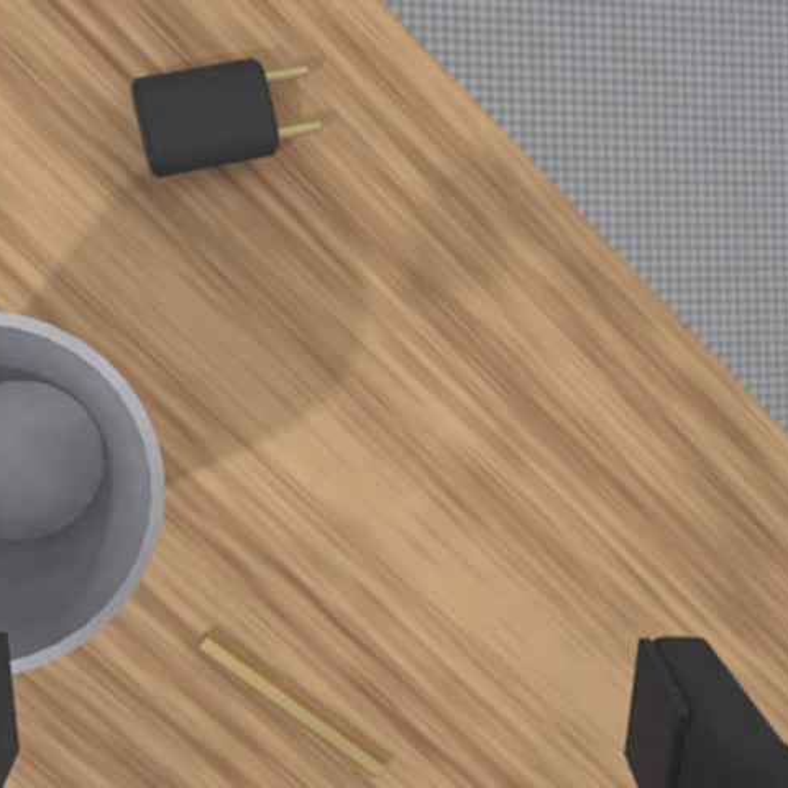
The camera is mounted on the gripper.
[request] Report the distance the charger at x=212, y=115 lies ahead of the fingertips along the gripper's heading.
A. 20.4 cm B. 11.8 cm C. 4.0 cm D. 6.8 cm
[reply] A.
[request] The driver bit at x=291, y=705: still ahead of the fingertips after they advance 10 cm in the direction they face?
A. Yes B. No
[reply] A.
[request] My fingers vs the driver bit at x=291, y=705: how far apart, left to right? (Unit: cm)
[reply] left 1.2 cm
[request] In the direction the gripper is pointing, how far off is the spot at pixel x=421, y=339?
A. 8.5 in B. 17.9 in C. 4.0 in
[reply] A.
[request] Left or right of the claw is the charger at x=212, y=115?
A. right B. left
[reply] B.
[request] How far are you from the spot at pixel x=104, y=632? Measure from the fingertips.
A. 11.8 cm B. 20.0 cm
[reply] B.
